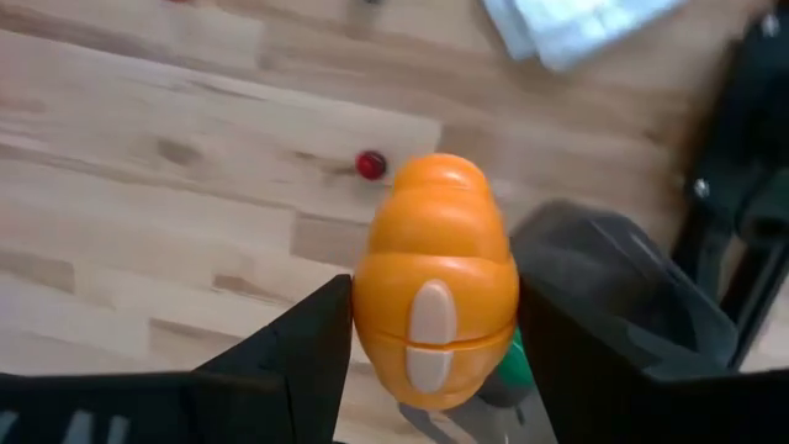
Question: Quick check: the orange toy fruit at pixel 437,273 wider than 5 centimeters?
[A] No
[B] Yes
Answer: A

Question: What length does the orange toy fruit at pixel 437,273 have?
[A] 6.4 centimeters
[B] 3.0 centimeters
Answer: A

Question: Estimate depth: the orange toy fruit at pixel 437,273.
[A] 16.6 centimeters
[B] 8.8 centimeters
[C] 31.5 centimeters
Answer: B

